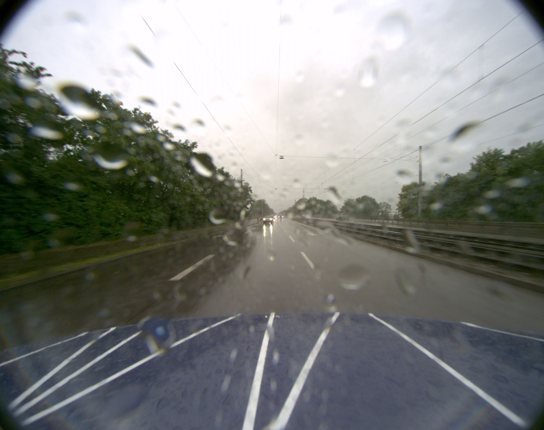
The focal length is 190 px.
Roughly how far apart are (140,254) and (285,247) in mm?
6433

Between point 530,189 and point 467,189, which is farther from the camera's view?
point 467,189

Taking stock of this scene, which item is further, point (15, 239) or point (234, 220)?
point (234, 220)

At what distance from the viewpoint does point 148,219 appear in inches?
564

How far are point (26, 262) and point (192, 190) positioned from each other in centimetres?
1340

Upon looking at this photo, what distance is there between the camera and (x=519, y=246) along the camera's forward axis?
8.02 meters

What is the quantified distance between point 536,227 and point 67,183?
3447 cm

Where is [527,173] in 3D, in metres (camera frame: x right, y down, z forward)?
(23.94, -4.07, 17.97)

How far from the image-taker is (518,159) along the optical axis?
19.0m

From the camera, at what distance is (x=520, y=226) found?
18.0 meters

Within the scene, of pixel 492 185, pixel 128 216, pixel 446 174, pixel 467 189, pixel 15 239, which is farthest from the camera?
pixel 446 174

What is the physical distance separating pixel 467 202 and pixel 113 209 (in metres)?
35.3

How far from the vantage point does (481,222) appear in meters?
18.3

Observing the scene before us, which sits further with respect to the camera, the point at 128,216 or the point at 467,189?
the point at 467,189

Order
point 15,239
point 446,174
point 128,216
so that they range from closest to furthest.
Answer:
point 15,239
point 128,216
point 446,174

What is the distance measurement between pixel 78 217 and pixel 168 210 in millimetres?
7023

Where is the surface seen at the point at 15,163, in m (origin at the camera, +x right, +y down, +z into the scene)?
(-12.34, -2.55, 9.14)

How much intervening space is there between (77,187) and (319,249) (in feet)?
41.7

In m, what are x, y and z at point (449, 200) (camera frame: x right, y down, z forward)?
(24.93, -2.33, 27.01)

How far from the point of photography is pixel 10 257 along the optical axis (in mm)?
7645

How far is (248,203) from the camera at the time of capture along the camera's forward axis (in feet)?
171

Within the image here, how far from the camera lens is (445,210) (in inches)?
1021

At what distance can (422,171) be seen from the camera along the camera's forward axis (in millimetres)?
30289
